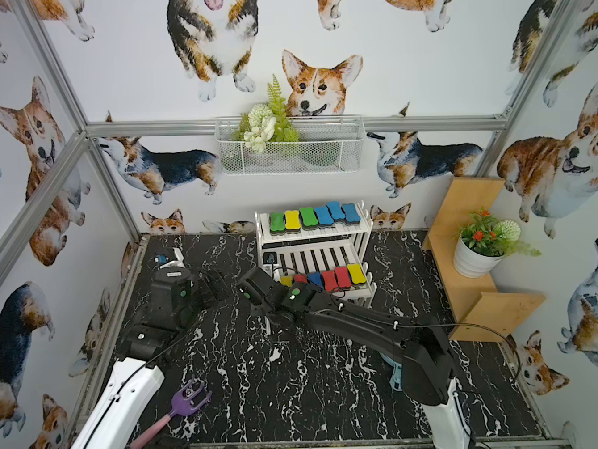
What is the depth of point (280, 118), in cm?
79.8
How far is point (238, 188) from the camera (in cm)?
113.6
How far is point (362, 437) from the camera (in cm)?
80.3
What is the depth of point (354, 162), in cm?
97.5
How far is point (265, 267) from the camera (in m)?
0.773
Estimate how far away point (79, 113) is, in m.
0.895
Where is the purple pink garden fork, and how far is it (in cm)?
(182, 404), 85.2 cm
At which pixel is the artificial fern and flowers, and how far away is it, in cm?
(263, 125), 80.7 cm
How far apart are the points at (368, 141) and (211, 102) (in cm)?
46.9
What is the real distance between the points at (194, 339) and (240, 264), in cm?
30.2
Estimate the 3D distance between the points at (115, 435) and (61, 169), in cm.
66.8
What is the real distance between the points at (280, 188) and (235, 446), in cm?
77.8
